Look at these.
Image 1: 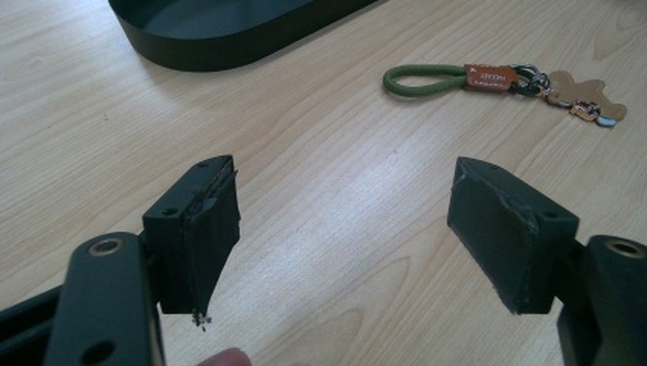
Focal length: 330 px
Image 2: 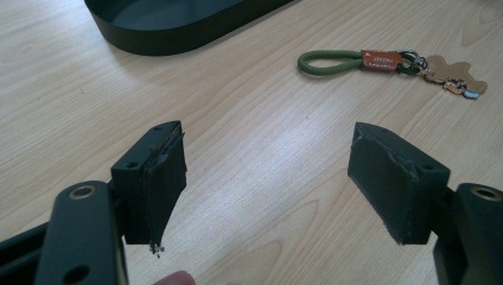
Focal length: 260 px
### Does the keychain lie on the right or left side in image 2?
right

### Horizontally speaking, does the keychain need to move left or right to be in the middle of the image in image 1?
left

